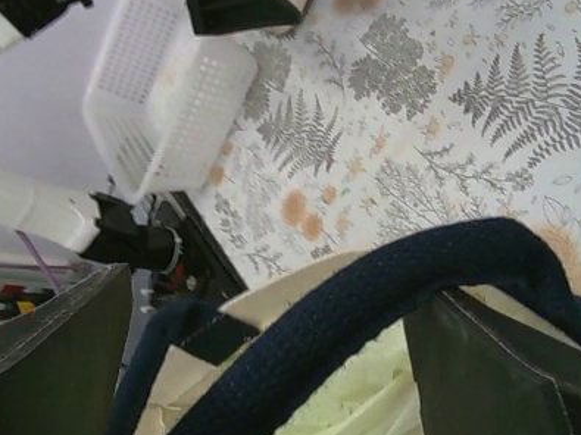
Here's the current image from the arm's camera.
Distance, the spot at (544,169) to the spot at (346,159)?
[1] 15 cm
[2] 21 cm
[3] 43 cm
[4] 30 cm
2
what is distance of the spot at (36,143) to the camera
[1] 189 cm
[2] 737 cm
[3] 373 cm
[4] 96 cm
4
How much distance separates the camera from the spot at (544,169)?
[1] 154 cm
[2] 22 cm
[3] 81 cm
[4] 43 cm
4
